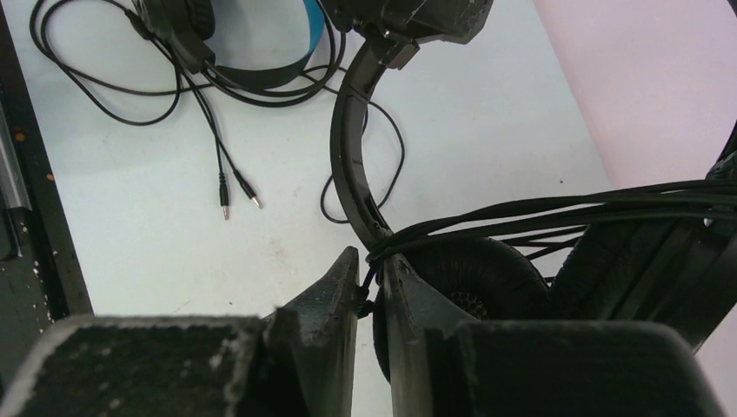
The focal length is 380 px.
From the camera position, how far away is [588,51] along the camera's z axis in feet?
1.908

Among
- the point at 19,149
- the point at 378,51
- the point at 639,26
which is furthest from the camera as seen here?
the point at 639,26

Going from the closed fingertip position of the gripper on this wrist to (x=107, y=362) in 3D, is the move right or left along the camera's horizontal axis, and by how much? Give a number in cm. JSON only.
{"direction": "left", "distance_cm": 2.2}

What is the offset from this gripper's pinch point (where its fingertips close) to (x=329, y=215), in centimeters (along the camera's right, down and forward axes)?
(-4.6, -1.1, 26.9)

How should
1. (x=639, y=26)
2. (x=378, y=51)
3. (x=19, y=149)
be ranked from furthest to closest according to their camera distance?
(x=639, y=26), (x=19, y=149), (x=378, y=51)

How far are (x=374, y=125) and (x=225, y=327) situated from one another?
0.444m

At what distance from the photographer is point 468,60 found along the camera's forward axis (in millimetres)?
544

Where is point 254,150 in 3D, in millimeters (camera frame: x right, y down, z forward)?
(-126, -63, 402)

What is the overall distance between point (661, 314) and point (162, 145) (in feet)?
1.323

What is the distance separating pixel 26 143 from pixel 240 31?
234 millimetres

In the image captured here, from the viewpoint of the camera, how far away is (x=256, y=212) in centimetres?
39.0

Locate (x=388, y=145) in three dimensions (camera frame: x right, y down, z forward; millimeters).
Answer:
(21, -79, 464)

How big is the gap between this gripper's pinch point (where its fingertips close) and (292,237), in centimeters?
26.2

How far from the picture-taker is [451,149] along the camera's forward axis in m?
0.499

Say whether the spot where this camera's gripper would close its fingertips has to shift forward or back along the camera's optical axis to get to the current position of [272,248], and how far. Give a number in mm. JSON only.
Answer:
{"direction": "forward", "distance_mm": 239}

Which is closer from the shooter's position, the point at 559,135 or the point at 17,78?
the point at 17,78

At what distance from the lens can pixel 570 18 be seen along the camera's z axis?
0.591 m

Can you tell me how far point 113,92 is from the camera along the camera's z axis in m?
0.363

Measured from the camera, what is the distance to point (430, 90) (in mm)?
507

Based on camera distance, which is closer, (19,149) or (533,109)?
(19,149)

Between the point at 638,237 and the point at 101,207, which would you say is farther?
the point at 101,207

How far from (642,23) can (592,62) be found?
3.19 inches

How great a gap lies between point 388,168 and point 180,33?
25.5cm

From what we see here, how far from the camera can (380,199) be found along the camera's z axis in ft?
1.460

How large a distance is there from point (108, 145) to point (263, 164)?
144 millimetres

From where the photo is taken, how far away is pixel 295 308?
86 millimetres

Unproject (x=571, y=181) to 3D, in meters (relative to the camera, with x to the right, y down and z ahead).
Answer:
(0.306, -0.043, 0.570)
